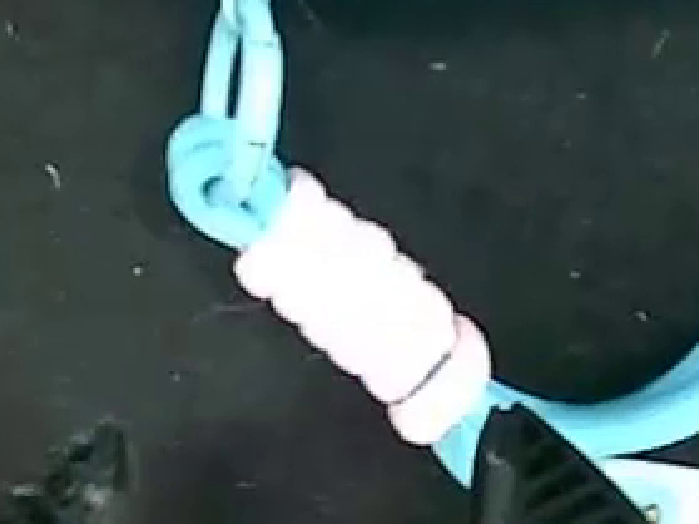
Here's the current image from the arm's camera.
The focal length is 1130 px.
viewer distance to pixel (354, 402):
0.15 m
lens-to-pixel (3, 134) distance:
0.13 m
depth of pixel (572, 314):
0.15 m
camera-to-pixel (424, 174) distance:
0.14 m
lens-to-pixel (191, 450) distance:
0.16 m
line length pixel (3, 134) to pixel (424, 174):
0.05 m
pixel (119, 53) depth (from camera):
0.13 m
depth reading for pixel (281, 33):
0.13 m
